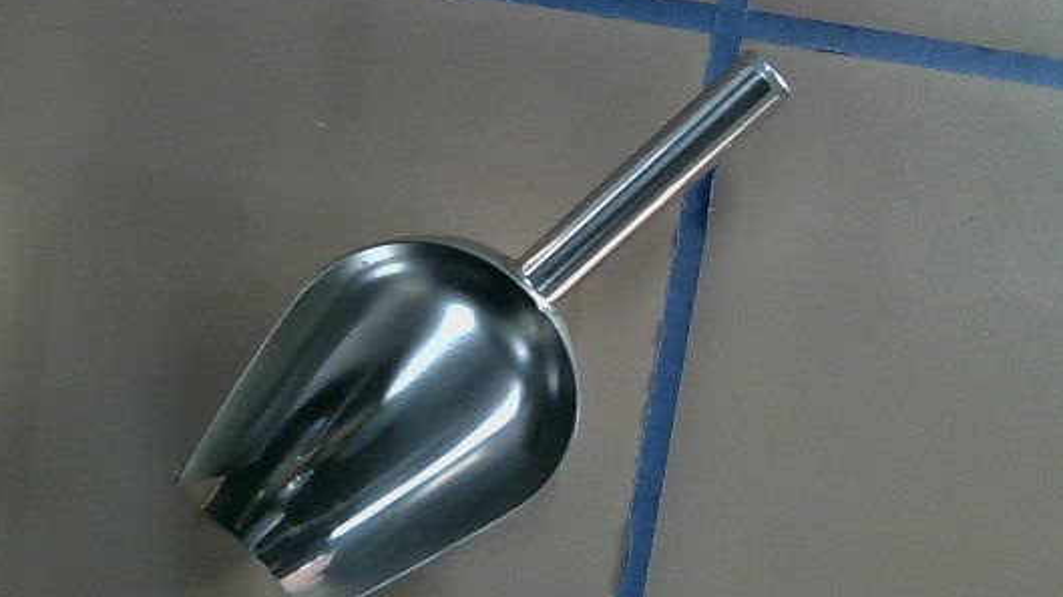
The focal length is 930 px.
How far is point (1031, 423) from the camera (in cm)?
33.4
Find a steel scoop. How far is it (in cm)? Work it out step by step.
Position in the image: (388, 423)
Endpoints: (257, 559), (745, 58)
Size in the image = √((745 − 257)² + (559 − 58)²) = 699 px
True size ≈ 23.1 cm
Distance = focal length × true size / size in the image = 930 × 23.1 / 699 = 30.7 cm
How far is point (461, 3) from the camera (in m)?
0.319
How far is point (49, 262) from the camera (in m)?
0.327
